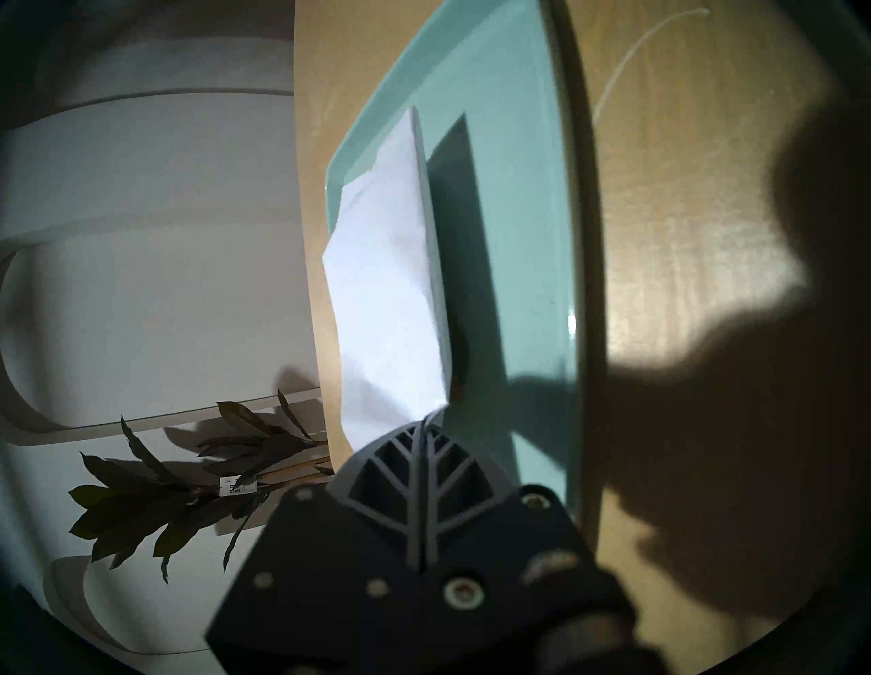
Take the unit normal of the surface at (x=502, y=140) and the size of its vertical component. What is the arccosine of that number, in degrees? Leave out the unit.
1
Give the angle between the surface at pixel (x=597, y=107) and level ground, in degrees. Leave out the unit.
0
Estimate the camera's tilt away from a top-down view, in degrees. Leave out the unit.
60
